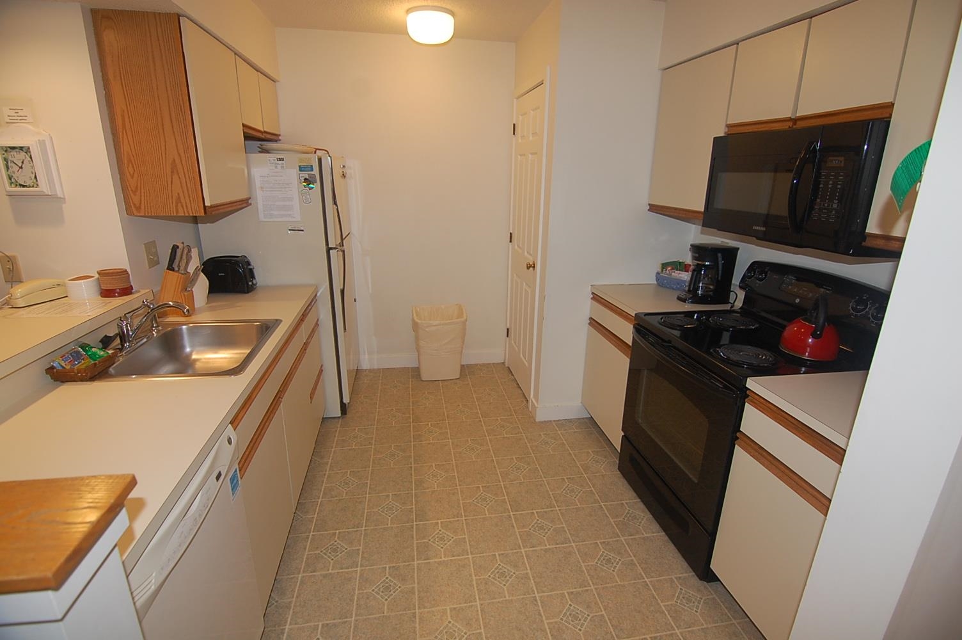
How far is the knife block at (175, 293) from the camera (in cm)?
199.5
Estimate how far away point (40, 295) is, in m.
1.617
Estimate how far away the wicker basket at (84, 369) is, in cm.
139.6
